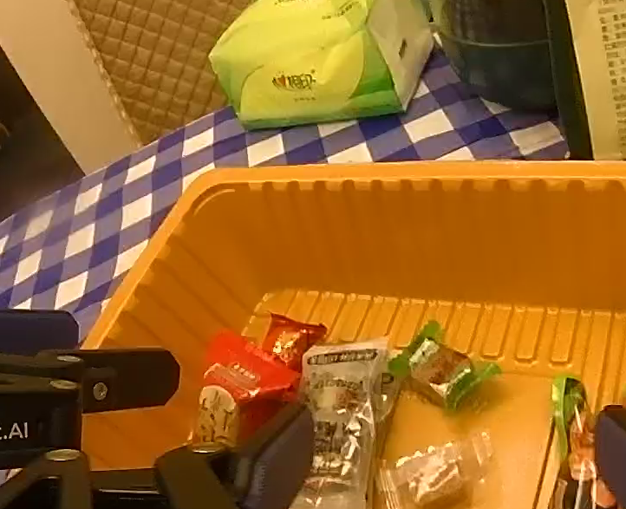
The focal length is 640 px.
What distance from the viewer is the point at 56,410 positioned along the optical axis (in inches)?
5.89

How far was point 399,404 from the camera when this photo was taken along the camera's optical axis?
0.900 feet

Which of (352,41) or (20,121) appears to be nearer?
(352,41)

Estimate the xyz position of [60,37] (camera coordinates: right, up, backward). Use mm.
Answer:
(-540, 436, -1223)

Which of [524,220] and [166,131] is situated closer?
[524,220]

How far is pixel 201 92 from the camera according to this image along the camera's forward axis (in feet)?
3.479

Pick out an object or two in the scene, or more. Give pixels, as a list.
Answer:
- clear-wrapped candy (434, 478)

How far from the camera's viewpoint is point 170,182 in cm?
48.7

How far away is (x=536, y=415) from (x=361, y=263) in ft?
0.376

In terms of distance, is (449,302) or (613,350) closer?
(613,350)

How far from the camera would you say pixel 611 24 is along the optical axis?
25.5cm

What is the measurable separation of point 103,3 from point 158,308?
81.7 cm

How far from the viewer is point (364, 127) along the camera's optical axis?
1.434 feet

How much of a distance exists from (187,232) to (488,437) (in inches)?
7.06

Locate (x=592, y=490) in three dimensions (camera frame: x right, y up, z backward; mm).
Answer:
(89, -79, -189)

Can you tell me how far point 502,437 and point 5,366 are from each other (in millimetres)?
185

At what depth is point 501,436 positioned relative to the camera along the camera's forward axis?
0.245m

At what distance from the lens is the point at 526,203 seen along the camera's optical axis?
0.253m
